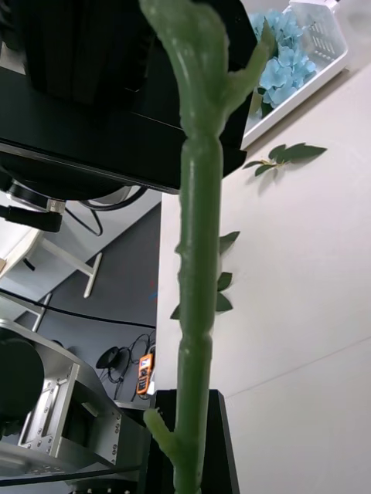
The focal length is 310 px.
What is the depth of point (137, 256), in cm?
267.9
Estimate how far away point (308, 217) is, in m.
0.452
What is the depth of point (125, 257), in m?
2.867
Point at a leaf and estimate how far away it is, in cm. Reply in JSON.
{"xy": [224, 280], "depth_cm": 49.0}
